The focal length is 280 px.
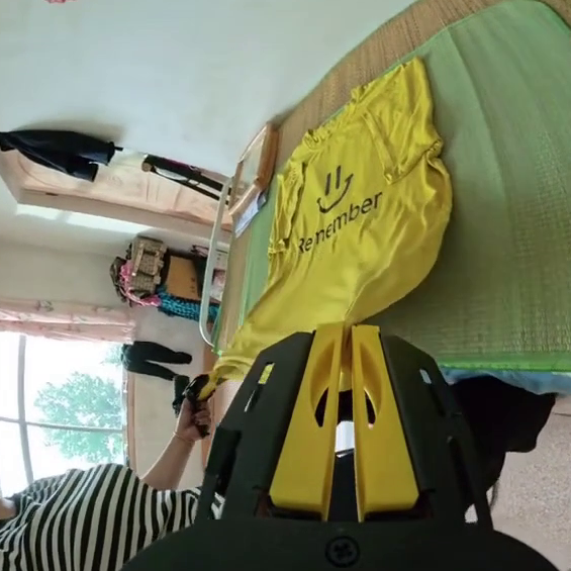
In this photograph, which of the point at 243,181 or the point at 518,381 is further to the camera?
the point at 243,181

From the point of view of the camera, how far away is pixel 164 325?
133.27 inches

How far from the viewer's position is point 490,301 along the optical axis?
0.980 ft

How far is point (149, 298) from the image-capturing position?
2687mm

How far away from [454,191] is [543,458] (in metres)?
0.81

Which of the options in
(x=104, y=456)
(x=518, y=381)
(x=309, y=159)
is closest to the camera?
(x=518, y=381)

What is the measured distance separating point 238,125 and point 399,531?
1.52 m

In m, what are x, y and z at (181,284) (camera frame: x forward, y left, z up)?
(2.909, 1.086, 0.034)

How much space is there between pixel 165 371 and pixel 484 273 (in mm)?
3574

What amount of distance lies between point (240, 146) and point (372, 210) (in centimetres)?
113.2

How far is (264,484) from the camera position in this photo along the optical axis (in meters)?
0.06

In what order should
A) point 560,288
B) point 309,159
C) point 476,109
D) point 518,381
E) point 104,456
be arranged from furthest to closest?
1. point 104,456
2. point 309,159
3. point 476,109
4. point 518,381
5. point 560,288

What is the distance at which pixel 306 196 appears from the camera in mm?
823

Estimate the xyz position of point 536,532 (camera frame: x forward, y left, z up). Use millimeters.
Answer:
(399, -736, -737)

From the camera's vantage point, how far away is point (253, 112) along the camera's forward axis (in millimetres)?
1191

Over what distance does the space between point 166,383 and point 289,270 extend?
3.16 metres

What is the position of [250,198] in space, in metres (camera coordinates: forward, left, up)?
(1.226, 0.160, 0.376)

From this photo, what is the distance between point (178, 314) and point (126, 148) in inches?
88.17

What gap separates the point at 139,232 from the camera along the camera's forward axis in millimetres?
2675

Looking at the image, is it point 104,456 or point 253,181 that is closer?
point 253,181

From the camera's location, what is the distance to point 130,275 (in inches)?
102.69

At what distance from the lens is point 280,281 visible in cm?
84.4
